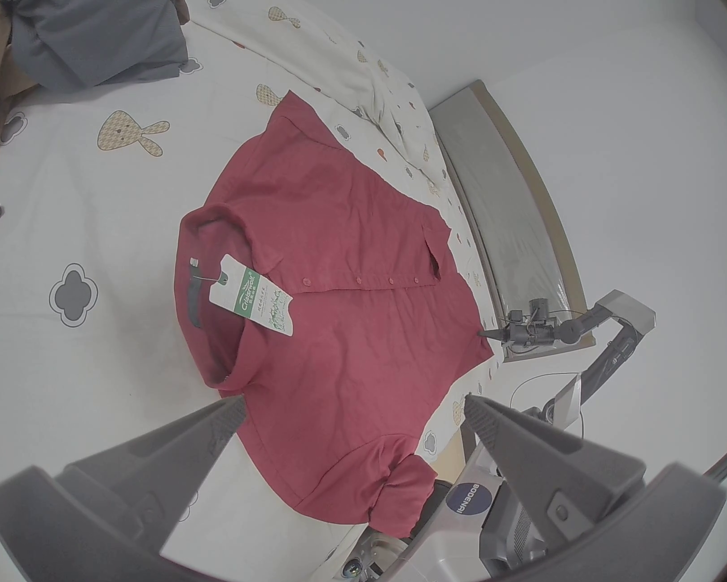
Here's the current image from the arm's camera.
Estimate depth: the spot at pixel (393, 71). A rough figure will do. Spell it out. eighty centimetres
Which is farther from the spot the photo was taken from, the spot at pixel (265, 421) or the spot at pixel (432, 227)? the spot at pixel (432, 227)
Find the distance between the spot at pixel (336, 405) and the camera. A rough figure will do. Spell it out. twenty-five centimetres
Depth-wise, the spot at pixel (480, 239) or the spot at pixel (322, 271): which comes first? the spot at pixel (322, 271)
